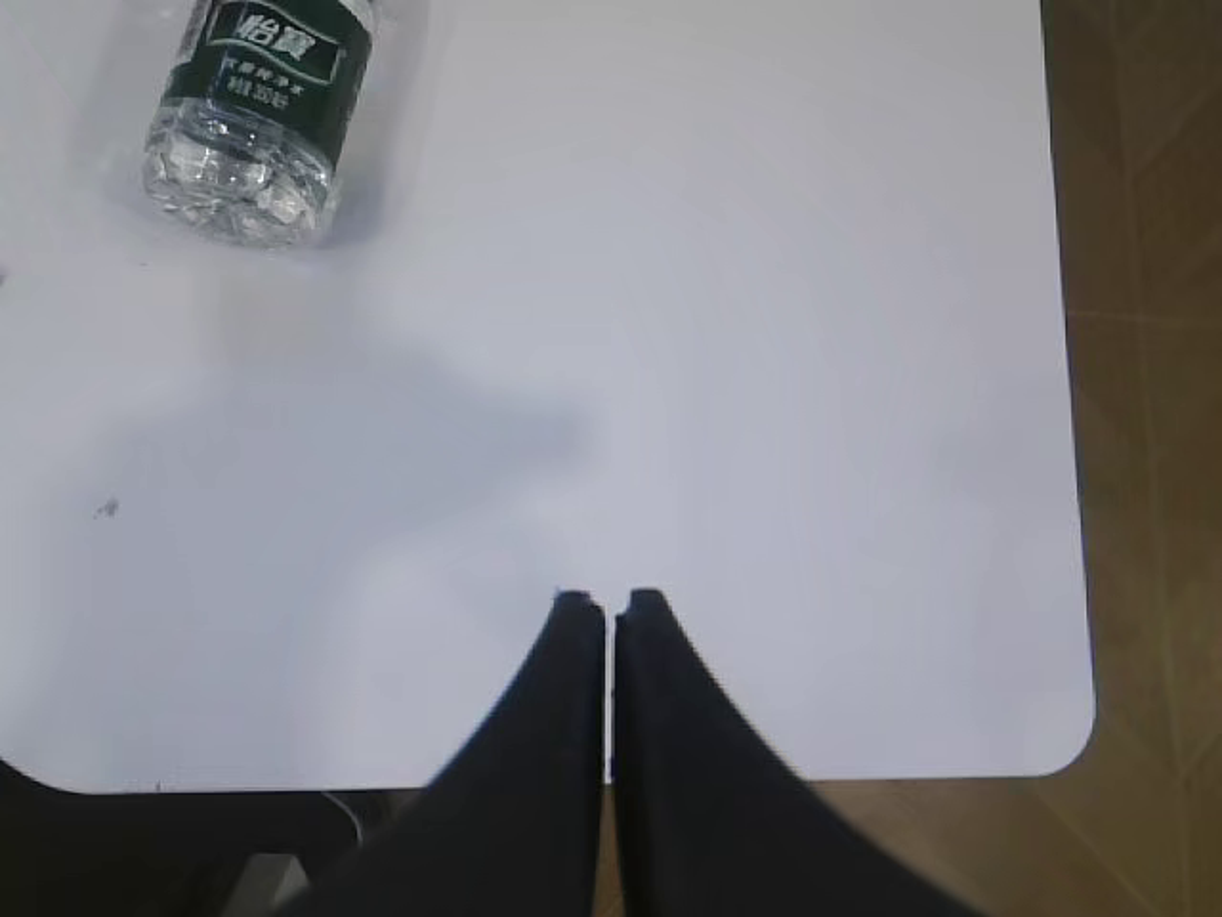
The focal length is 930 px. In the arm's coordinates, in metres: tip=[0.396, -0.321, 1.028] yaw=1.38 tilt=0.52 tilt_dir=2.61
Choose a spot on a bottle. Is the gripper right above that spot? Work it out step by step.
Bottle: pixel (243, 144)
Where the gripper would land: (474, 525)
Error right in the image: about -0.080 m
Error up in the image: about 0.131 m
Image right, in the arm's axes = (cos(yaw), sin(yaw)) = (cos(1.38), sin(1.38)) = (0.190, 0.982)
Image up, in the arm's axes = (-sin(yaw), cos(yaw)) = (-0.982, 0.190)
Move = error right * image right + error up * image up = -0.080 * (0.190, 0.982) + 0.131 * (-0.982, 0.190) = (-0.144, -0.054) m
Goal = tip + move = (0.396, -0.321) + (-0.144, -0.054) = (0.252, -0.375) m
Distance to move = sqrt((-0.144)^2 + (-0.054)^2) = 0.154 m
Lined up (within 0.02 m)? 0.154 >= 0.02, so no
